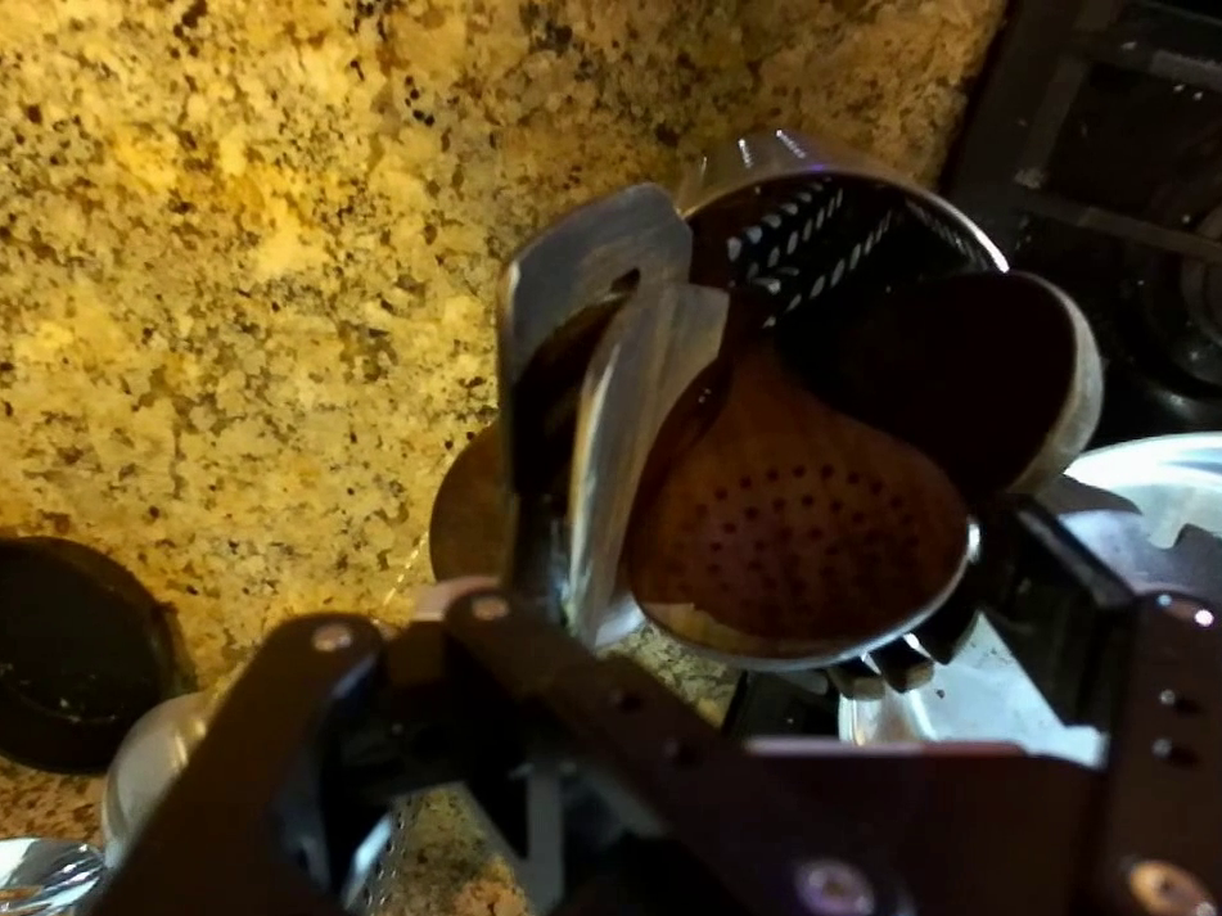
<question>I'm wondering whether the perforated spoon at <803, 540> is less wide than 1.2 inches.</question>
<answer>no</answer>
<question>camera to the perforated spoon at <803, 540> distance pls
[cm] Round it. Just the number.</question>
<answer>23</answer>
